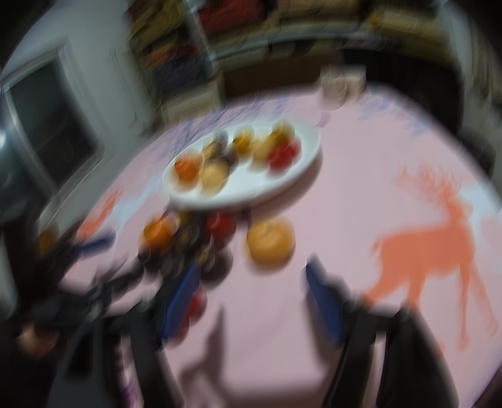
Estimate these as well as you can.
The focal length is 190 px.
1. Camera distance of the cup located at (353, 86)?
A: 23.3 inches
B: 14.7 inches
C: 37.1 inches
B
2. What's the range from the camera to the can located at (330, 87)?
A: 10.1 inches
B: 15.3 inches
B
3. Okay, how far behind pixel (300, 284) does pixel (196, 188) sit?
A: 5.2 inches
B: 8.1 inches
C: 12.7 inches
A
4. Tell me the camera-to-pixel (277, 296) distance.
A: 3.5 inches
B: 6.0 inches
B
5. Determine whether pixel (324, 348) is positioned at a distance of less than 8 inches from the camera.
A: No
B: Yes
B
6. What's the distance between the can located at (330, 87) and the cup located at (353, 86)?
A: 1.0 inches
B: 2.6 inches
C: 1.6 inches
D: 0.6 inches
B
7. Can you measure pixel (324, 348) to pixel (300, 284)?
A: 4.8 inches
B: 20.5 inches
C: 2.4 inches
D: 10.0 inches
C
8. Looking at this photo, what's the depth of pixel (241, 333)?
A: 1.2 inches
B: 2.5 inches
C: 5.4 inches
C
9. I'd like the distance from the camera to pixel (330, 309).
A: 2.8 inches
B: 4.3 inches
A
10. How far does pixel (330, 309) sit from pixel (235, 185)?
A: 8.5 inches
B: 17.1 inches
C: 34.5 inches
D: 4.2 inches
A
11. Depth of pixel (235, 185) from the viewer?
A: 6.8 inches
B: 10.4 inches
B
